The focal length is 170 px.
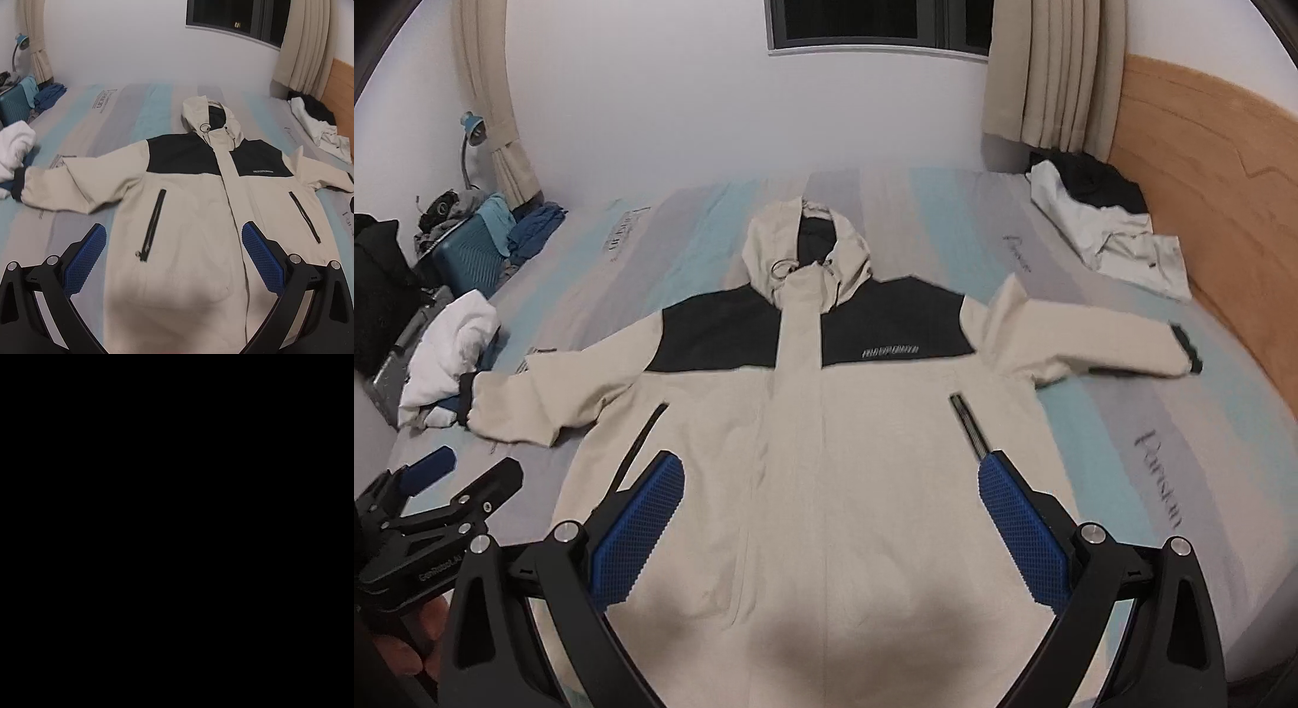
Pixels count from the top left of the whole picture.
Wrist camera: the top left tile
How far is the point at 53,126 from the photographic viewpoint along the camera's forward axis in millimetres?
616

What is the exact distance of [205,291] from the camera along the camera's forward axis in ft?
0.77

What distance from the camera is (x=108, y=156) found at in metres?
0.48

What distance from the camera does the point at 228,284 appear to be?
0.805 ft

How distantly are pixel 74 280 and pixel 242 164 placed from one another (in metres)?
0.51

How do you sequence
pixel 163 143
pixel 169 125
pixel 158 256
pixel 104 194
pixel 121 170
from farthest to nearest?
pixel 169 125 > pixel 163 143 > pixel 121 170 > pixel 104 194 > pixel 158 256

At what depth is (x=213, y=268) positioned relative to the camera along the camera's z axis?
267 mm

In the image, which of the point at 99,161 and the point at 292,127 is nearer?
the point at 99,161

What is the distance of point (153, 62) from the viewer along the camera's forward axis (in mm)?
852

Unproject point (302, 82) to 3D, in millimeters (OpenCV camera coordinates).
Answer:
(843, -634, 753)

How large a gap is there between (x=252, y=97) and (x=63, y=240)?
114.6cm

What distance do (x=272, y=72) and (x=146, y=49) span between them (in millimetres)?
847

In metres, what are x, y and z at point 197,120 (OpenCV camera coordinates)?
(0.078, -0.218, 0.619)

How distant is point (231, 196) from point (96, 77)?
1.09 meters

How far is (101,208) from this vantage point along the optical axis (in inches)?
13.66

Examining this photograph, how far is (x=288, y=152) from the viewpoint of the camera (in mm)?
593

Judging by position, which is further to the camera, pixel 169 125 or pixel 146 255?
pixel 169 125
